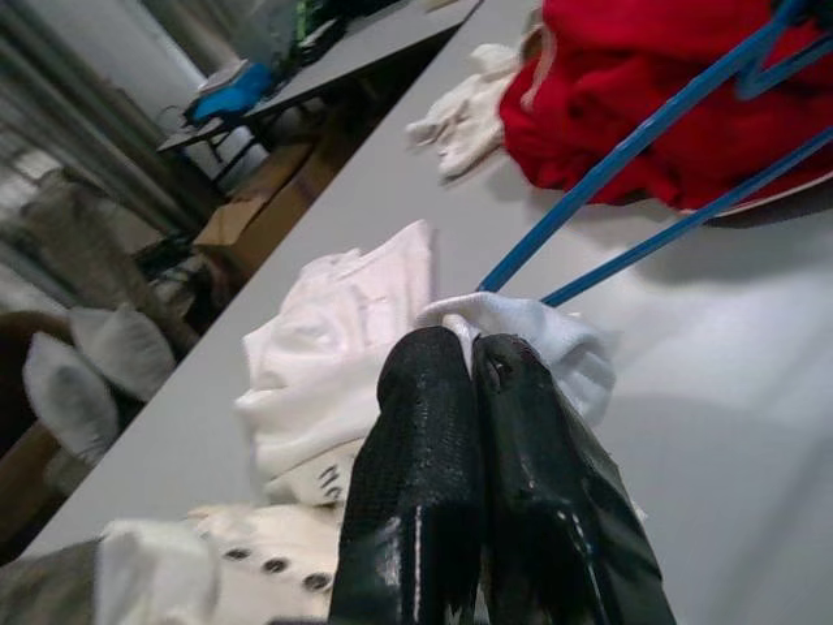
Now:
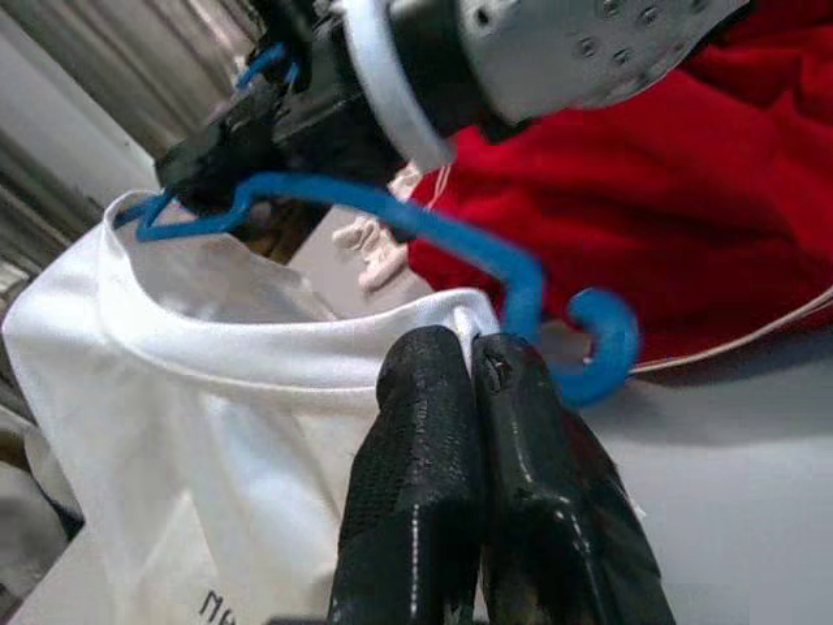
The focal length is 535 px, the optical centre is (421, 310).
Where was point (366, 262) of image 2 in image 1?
[442, 154]
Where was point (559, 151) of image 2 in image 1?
[694, 30]
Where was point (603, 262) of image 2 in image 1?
[715, 137]
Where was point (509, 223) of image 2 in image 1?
[632, 99]
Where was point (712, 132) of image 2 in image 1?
out of view
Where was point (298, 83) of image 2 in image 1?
out of view
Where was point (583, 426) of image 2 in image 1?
on the gripper
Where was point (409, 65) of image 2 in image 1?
out of view
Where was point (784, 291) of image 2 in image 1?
out of view
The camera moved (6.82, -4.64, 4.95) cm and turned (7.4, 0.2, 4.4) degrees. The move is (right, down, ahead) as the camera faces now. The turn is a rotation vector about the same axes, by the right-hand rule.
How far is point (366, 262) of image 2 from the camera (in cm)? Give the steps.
Same point in image 1: (442, 154)
Lens distortion: small
Corrected for the turn = (442, 154) rotated by (-7.4, -0.2, -4.4) degrees = (430, 226)
Parallax in x = 430 - 366 = 64 px
Pixels from centre = 430 - 421 = 9 px
Depth = (focal length * move right - pixels from centre * move ahead) / parallax = (535 * 6.82 - 9 * 4.95) / 64 = (3648.7 - 44.55) / 64 = 3604.15 / 64 = 56.3 cm
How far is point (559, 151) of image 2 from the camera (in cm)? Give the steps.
Same point in image 1: (694, 30)
Lens distortion: small
Corrected for the turn = (694, 30) rotated by (-7.4, -0.2, -4.4) degrees = (658, 95)
Parallax in x = 658 - 559 = 99 px
Pixels from centre = 658 - 421 = 237 px
Depth = (focal length * move right - pixels from centre * move ahead) / parallax = (535 * 6.82 - 237 * 4.95) / 99 = (3648.7 - 1173.15) / 99 = 2475.55 / 99 = 25.0 cm
